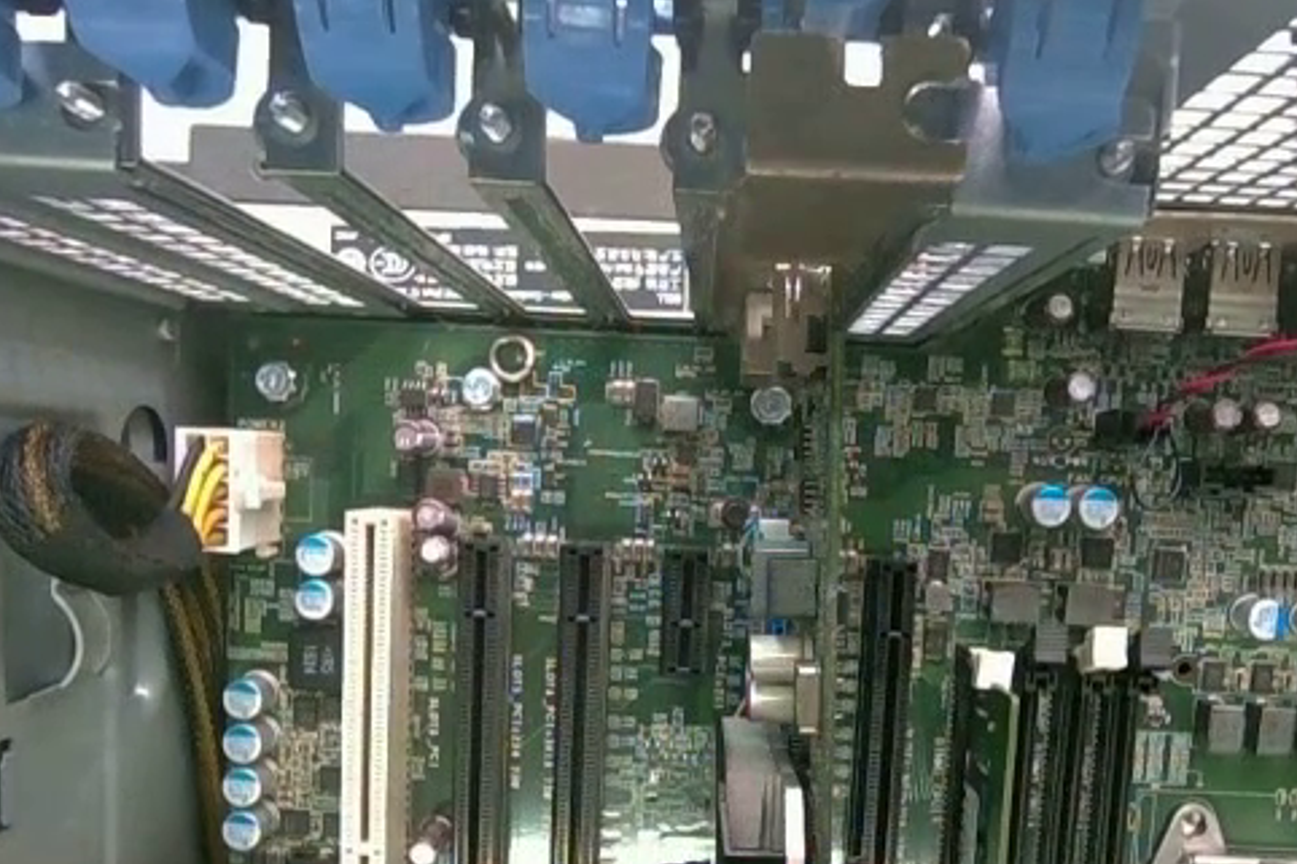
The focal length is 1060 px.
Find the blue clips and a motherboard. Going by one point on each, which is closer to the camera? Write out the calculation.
Blue clips: at (587, 30), depth ≈ 9.0 cm
Motherboard: at (1204, 528), depth ≈ 21.5 cm
Depths: 9.0 < 21.5
Closer to the camera: blue clips
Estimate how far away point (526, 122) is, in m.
0.10
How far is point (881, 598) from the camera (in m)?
0.21
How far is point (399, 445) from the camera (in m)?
0.21
